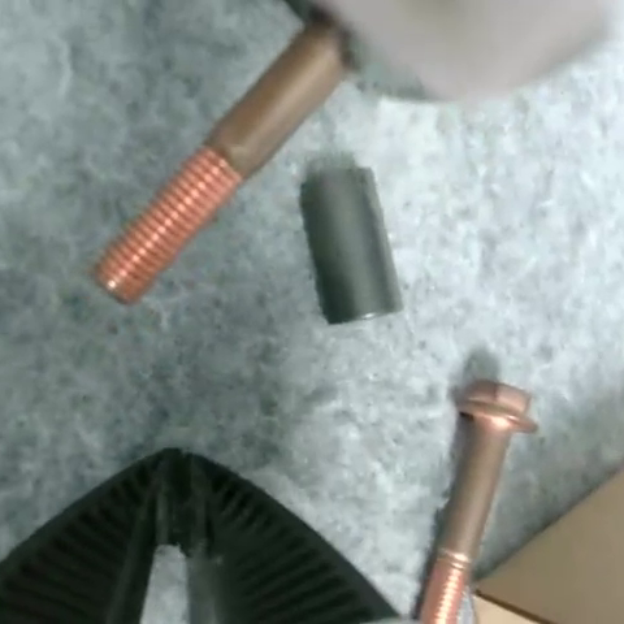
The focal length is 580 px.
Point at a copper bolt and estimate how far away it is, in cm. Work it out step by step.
Location: (495, 406)
Edge pixels: (465, 590), (503, 385)
Size in the image = √((503 - 465)² + (590 - 385)²) = 208 px
True size ≈ 4.8 cm
Distance = focal length × true size / size in the image = 580 × 4.8 / 208 = 13.4 cm
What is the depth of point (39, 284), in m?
0.097
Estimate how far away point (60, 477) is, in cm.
10.0
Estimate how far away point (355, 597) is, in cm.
7.9
